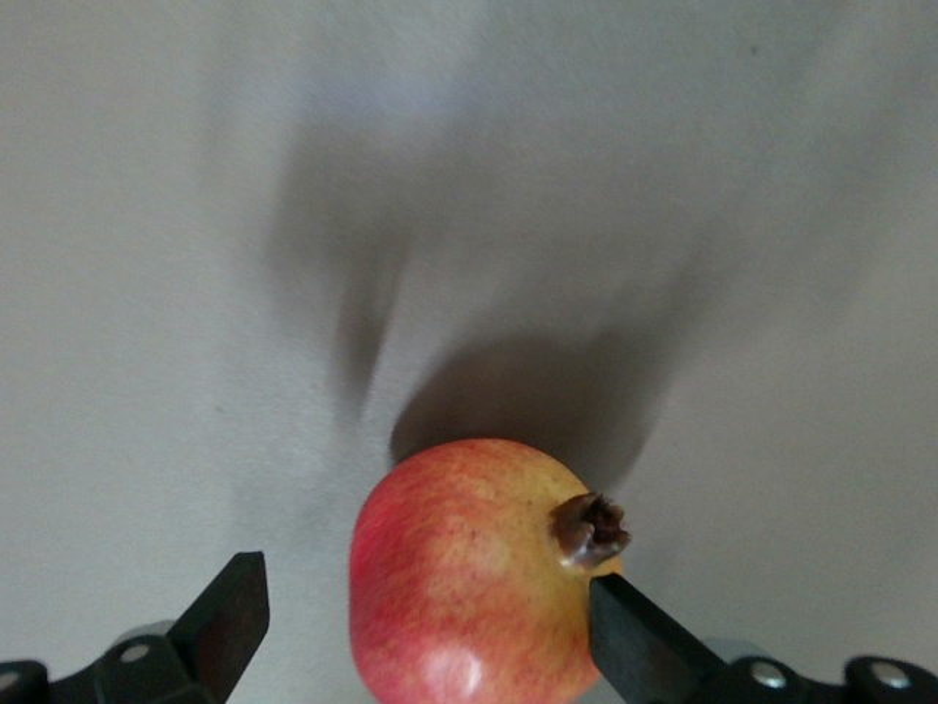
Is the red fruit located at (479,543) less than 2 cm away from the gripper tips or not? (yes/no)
No.
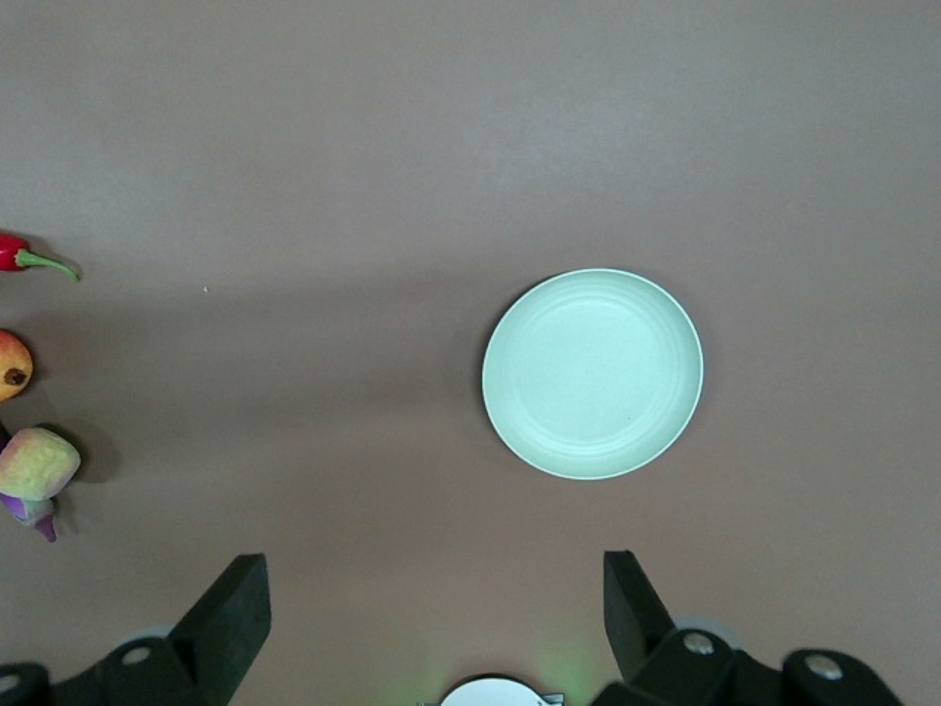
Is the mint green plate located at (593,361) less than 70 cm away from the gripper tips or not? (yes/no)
Yes.
